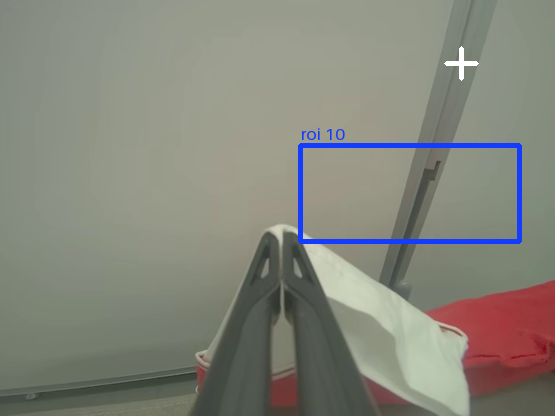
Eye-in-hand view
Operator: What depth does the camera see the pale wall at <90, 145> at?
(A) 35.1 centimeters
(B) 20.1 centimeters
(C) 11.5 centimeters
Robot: A
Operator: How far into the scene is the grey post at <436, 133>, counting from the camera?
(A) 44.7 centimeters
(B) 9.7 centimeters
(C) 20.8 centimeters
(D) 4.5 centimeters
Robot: A
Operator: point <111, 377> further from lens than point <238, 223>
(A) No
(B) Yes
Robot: B
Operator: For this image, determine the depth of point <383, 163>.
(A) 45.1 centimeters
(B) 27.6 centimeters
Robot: A
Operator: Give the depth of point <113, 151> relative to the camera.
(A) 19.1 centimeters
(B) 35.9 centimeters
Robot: B
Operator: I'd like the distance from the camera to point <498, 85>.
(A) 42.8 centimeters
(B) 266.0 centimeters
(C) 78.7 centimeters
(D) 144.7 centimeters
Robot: A
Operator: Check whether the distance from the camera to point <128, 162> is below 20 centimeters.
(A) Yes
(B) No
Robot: B
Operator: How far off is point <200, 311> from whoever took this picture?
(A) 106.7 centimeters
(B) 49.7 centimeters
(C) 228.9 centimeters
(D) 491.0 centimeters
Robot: B
